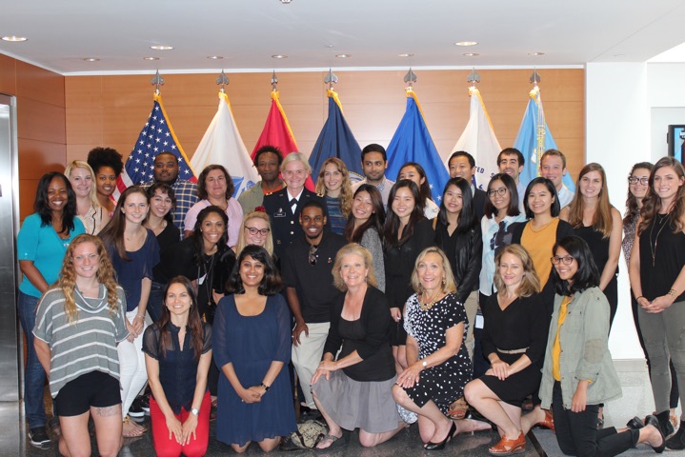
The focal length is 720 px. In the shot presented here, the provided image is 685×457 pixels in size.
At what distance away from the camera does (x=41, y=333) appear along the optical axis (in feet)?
13.0

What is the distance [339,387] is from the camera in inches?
173

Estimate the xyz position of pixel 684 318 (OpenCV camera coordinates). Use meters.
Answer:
(2.02, 0.53, 4.22)

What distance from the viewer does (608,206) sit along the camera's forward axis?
15.2 ft

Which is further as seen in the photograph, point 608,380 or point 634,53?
point 634,53

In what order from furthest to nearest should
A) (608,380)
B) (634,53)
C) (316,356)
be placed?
(634,53)
(316,356)
(608,380)

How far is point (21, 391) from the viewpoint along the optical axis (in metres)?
5.69

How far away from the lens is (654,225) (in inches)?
172

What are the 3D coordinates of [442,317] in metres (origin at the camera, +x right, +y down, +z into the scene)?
(0.59, 0.53, 4.23)

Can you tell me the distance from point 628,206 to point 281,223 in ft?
7.77

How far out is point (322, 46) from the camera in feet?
18.3

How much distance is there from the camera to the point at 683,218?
4.25 metres

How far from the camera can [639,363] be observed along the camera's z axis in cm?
623

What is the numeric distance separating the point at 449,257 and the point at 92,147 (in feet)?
12.2

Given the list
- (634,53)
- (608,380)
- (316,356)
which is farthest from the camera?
(634,53)

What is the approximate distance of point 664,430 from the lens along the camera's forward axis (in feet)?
14.2

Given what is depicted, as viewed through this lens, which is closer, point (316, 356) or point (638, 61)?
point (316, 356)

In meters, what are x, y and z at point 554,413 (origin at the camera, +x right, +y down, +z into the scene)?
(1.22, 1.07, 4.13)

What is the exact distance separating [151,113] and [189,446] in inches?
134

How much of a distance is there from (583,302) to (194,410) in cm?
229

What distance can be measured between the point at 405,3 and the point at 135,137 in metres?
3.37

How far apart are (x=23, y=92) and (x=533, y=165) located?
4.38m

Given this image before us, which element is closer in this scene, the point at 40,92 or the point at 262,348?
the point at 262,348
